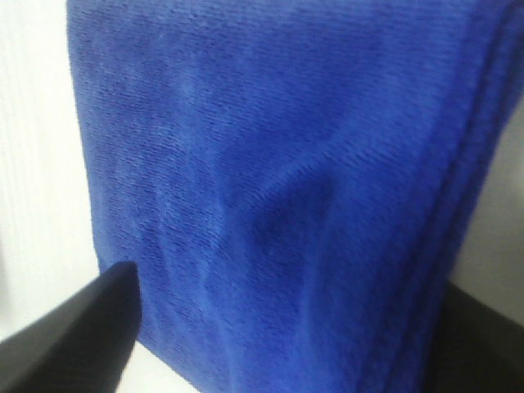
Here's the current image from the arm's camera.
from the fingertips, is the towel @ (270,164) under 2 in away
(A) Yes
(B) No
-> A
